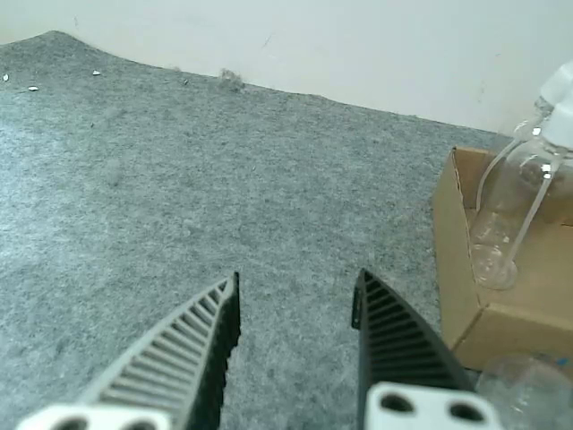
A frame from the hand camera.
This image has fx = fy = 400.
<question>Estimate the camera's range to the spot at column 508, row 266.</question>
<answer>0.285 m</answer>
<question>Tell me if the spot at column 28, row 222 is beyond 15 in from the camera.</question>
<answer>no</answer>
